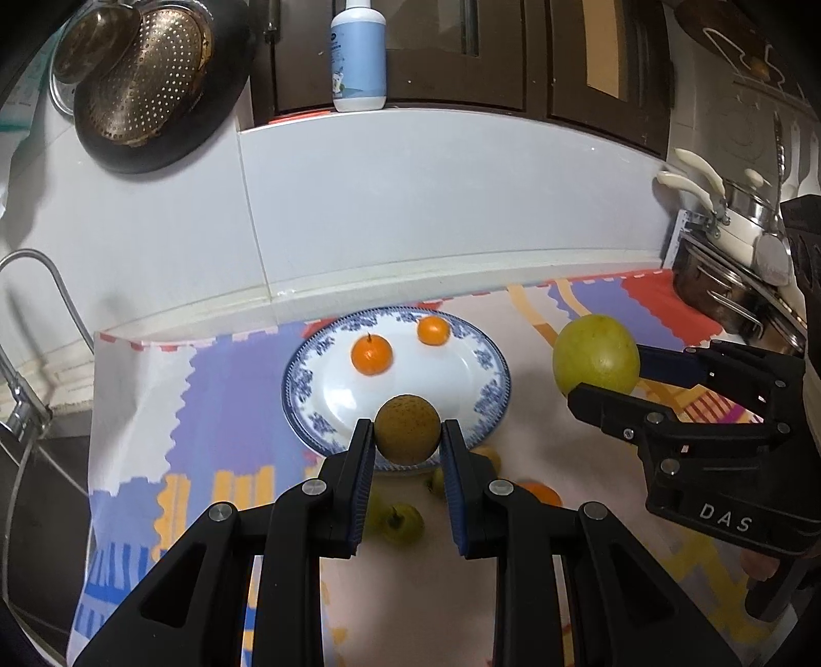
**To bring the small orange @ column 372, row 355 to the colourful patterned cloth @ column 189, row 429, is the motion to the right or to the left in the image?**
left

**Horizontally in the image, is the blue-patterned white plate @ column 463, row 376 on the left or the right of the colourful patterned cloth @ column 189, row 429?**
right

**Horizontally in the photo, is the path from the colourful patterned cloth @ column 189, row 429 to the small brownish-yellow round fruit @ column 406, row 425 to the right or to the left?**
right

